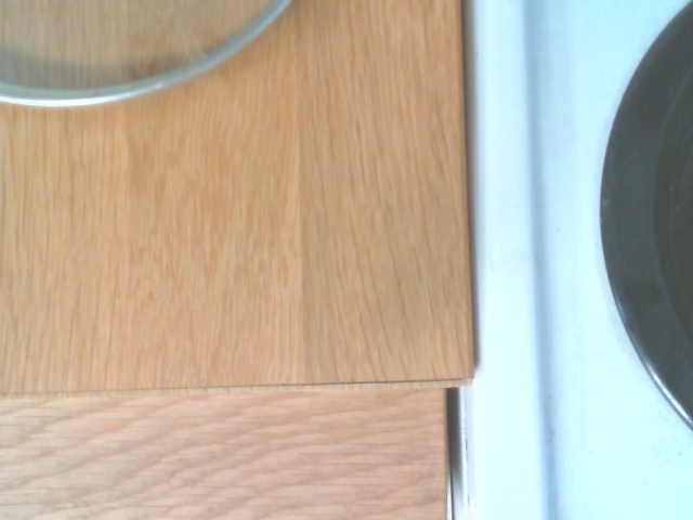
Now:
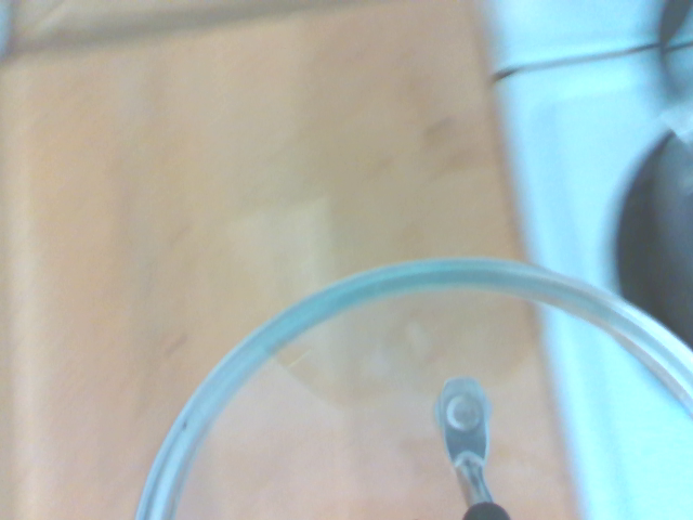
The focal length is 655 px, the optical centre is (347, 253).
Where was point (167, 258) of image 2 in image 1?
out of view
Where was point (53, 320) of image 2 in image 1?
out of view
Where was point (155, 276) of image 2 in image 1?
out of view
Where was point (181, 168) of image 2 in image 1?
out of view
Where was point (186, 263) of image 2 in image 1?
out of view
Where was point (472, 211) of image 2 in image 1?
out of view
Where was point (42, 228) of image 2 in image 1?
out of view
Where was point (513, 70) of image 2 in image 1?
out of view
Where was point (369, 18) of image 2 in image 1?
out of view
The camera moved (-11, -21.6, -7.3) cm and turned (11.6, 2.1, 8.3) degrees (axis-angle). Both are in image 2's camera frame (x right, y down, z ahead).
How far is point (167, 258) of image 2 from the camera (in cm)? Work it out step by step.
Same point in image 1: out of view, so can't triangulate
Depth by eye ≈ 34.6 cm
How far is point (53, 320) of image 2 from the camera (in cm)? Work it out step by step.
Same point in image 1: out of view, so can't triangulate
Depth by eye ≈ 33.9 cm
